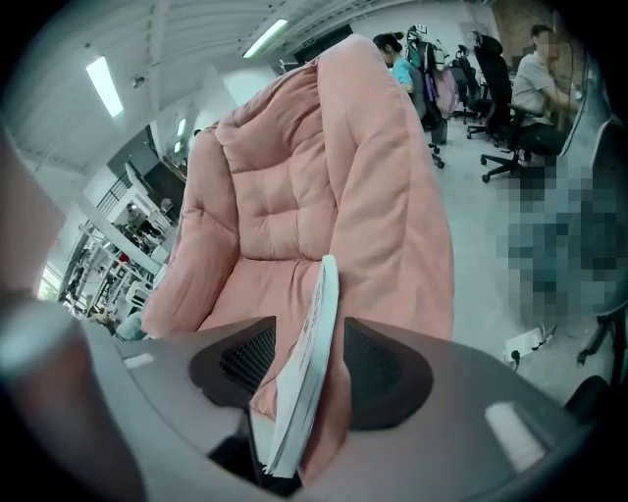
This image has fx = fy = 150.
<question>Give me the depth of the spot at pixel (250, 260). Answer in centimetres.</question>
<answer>roughly 46.1 centimeters</answer>
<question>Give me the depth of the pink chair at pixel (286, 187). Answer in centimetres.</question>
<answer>roughly 36.6 centimeters</answer>
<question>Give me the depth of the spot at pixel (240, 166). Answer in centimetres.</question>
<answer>roughly 39.7 centimeters</answer>
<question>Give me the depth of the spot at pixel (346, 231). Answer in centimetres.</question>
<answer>roughly 16.2 centimeters</answer>
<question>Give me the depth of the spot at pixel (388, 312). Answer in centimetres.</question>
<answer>roughly 10.6 centimeters</answer>
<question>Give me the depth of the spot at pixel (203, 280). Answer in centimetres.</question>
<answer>roughly 35.8 centimeters</answer>
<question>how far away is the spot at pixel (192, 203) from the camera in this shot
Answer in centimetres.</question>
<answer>roughly 39.6 centimeters</answer>
